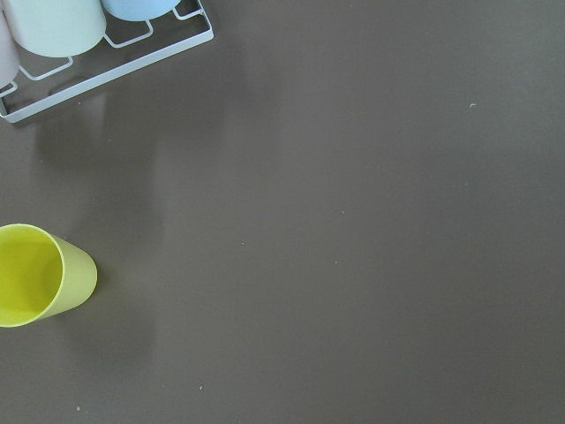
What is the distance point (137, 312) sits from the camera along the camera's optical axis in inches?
14.90

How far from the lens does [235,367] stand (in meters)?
0.37

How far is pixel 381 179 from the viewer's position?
0.41 meters

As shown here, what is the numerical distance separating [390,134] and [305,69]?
0.11 meters

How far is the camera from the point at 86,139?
0.41 meters

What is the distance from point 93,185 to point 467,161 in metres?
0.37

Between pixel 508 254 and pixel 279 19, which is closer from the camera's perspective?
pixel 508 254

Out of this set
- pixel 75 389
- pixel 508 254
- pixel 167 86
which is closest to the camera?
pixel 75 389

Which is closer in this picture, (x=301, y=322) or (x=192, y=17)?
(x=301, y=322)

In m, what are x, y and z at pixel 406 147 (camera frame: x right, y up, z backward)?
(0.124, 0.067, -0.411)

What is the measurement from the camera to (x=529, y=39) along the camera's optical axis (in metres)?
0.43

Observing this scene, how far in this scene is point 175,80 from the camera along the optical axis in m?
0.42

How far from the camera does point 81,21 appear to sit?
0.32 metres

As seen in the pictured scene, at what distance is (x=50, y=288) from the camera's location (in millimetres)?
379

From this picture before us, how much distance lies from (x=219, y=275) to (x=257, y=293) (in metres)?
0.04

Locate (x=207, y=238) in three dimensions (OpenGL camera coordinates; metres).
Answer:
(-0.072, -0.023, -0.392)

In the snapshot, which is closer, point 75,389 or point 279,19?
point 75,389

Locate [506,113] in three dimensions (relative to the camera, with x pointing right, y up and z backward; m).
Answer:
(0.228, 0.103, -0.419)

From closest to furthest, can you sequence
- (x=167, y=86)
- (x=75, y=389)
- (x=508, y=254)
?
(x=75, y=389), (x=508, y=254), (x=167, y=86)

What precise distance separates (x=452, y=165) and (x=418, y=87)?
0.293 ft

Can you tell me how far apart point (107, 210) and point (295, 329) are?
0.21m

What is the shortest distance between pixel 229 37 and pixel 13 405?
40.7 centimetres

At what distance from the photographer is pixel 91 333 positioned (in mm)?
375
